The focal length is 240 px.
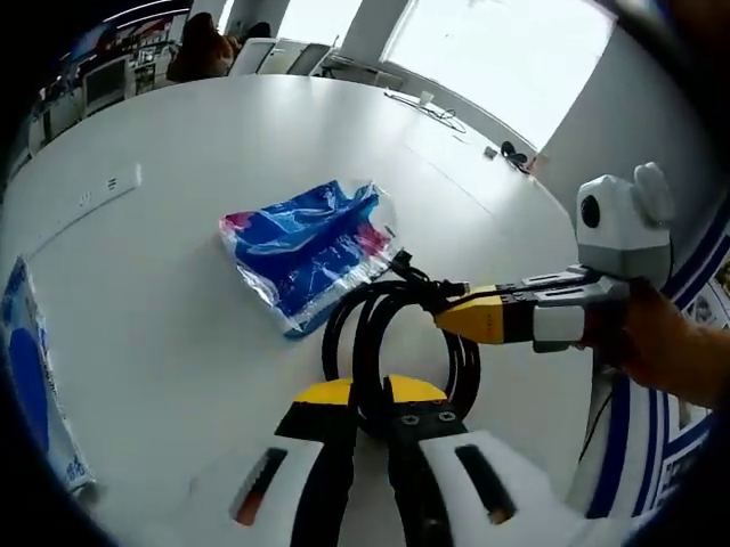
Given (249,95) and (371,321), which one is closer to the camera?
(371,321)

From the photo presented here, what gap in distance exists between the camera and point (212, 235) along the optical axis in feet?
0.53

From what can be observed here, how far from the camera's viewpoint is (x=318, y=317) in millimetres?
154

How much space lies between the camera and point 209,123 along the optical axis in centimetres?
26.3

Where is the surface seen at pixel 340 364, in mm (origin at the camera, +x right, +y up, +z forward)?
(-20, -58, 144)

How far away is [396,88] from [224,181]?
2.25 m

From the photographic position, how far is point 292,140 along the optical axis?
11.64 inches

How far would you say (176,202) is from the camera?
164 mm

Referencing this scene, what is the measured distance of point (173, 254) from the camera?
138mm

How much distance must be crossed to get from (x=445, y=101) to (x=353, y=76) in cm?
86.8

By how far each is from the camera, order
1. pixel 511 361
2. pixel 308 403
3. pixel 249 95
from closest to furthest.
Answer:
pixel 308 403
pixel 511 361
pixel 249 95

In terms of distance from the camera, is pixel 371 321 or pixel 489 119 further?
pixel 489 119

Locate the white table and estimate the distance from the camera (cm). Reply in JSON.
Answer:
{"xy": [205, 148], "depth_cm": 22.3}

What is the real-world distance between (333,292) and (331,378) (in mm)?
61

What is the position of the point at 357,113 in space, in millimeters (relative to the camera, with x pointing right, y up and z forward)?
(-34, 384, 490)

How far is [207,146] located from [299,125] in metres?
0.17

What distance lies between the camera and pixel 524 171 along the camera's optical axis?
3.334 feet

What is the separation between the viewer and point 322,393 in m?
0.09

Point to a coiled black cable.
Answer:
[388,342]

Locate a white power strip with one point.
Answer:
(86, 205)
